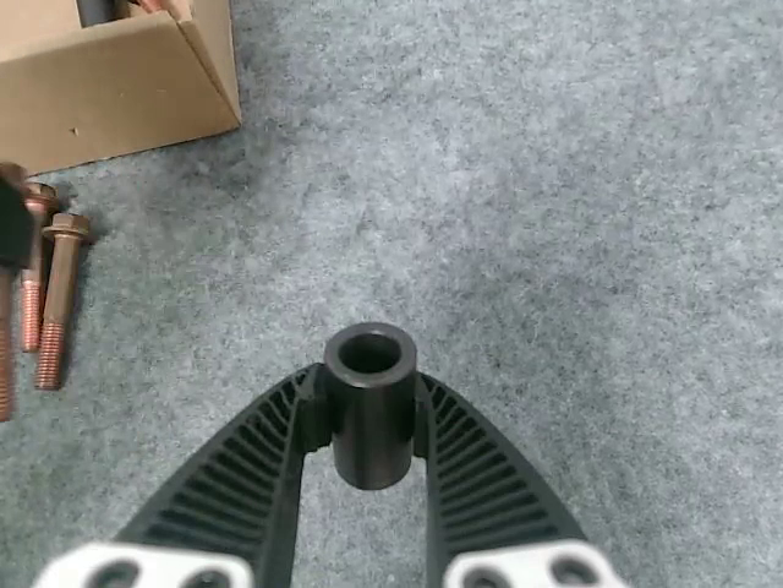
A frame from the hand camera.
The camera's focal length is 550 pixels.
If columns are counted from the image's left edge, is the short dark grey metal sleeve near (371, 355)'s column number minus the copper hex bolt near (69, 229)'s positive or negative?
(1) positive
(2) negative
1
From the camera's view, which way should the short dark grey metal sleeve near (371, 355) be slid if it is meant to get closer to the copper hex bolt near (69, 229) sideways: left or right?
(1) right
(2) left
2
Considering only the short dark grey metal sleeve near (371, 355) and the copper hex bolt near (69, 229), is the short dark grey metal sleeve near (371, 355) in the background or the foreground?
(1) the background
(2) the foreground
2
